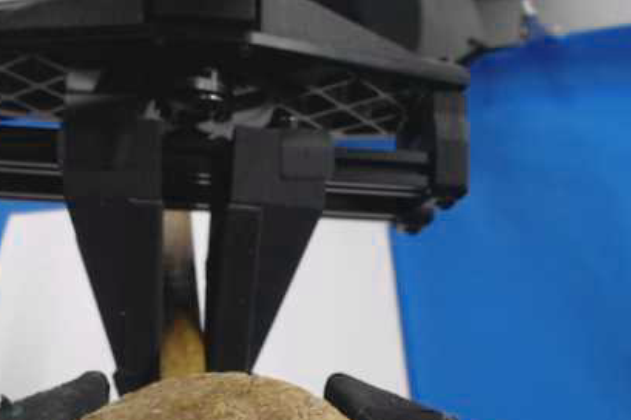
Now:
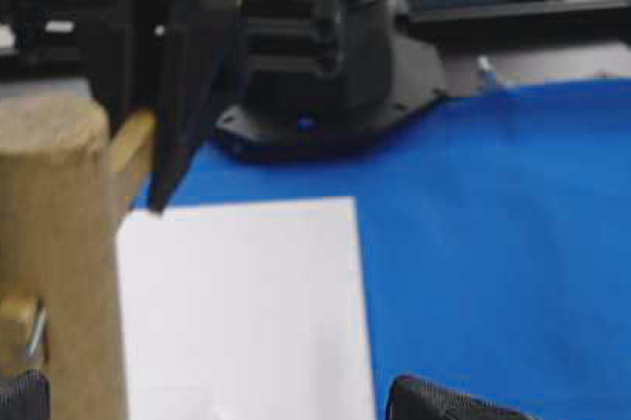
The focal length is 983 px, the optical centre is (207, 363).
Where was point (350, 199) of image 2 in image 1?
hidden
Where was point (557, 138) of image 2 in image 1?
[616, 94]
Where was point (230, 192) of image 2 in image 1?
hidden
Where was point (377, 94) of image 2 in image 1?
[407, 46]
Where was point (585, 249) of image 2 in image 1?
out of view
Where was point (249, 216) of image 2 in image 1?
hidden
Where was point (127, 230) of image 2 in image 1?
hidden
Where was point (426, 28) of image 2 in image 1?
out of view
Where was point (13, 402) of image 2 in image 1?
on the gripper
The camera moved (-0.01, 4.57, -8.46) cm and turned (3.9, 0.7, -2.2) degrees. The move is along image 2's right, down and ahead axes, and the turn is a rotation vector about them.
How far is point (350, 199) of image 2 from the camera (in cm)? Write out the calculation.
In image 1: hidden, so can't triangulate
Estimated depth ≈ 65.2 cm
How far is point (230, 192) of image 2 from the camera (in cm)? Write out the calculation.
In image 1: hidden, so can't triangulate
Estimated depth ≈ 67.7 cm
